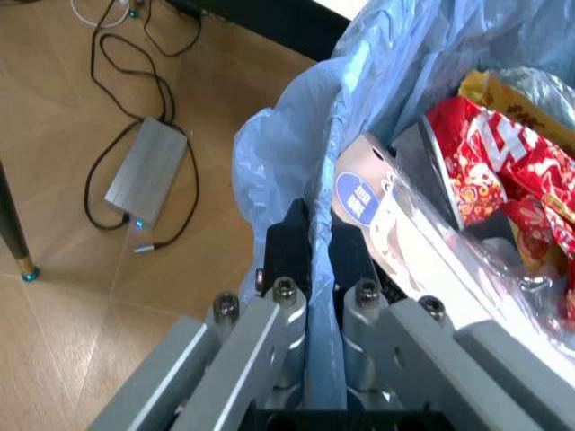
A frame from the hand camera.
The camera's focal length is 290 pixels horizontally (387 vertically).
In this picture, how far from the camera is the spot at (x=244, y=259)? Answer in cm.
92.2 centimeters or so.
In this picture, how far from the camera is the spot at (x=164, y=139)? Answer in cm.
90.9 centimeters or so.
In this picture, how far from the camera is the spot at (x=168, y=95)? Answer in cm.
100.8 centimeters or so.
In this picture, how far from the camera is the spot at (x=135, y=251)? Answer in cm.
81.5 centimeters or so.
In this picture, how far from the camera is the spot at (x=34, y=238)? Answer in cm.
74.1 centimeters or so.
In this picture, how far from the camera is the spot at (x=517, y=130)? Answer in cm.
13.2 centimeters or so.
